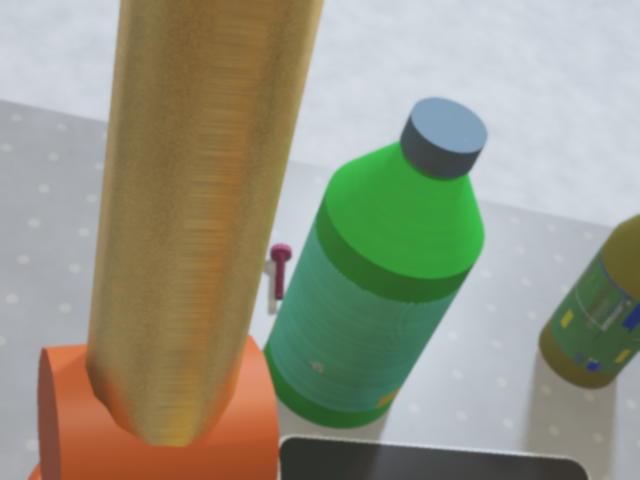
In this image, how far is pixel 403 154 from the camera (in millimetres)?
358

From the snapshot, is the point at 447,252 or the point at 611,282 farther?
the point at 611,282

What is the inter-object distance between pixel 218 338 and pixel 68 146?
0.934 ft

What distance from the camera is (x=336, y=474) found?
1.361 feet

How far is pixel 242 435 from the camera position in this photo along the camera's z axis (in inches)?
11.46

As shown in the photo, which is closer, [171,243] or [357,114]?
[171,243]

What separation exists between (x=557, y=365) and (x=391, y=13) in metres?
1.761

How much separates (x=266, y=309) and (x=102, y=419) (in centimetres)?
20.3

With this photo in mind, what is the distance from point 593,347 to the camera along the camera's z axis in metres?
0.477

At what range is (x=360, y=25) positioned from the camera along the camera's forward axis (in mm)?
2094

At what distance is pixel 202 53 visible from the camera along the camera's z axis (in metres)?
0.207

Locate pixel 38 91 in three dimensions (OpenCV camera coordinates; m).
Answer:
(-0.493, -0.260, 1.680)

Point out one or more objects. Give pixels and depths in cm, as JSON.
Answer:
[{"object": "bolt", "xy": [280, 259], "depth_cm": 49.0}]

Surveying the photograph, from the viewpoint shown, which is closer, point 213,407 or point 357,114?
point 213,407

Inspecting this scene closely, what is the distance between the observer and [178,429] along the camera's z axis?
27.9cm

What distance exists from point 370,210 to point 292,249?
151 mm

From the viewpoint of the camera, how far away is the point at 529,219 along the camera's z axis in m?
0.578

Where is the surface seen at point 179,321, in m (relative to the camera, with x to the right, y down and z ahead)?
(-0.037, 0.021, 0.252)
